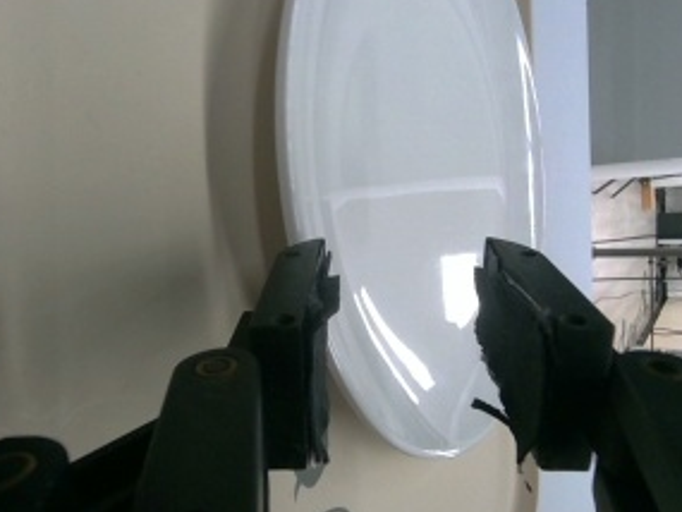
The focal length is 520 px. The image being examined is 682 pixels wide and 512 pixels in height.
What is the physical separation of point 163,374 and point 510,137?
0.21 meters

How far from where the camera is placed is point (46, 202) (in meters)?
0.09

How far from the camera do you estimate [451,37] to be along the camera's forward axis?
0.21 meters

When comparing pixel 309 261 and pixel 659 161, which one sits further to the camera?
pixel 659 161

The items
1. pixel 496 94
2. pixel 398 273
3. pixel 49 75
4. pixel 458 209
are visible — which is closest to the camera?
pixel 49 75

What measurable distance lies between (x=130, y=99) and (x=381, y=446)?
0.13 meters

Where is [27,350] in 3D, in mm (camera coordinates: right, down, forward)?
(-52, 16, 88)

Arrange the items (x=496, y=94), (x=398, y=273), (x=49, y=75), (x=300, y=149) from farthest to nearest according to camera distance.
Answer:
(x=496, y=94) > (x=398, y=273) > (x=300, y=149) > (x=49, y=75)

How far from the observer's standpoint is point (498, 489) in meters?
0.27

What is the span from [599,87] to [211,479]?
1.87 metres

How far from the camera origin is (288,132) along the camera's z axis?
12.9 cm

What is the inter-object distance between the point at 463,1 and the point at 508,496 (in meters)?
0.25

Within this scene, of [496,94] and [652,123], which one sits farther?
[652,123]

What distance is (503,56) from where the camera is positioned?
9.95 inches

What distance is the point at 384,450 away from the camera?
0.18m

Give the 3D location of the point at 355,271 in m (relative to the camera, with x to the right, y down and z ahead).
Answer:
(0.005, 0.005, 0.162)

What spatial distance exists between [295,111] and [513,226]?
15.7 centimetres

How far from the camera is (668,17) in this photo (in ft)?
4.80

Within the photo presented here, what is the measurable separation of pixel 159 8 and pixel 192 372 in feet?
0.26

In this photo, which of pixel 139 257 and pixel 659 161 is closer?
pixel 139 257

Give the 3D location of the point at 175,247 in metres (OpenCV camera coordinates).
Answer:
(-0.035, -0.002, 0.112)

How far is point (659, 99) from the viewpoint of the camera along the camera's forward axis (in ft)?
5.08

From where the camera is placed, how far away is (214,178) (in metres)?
0.12
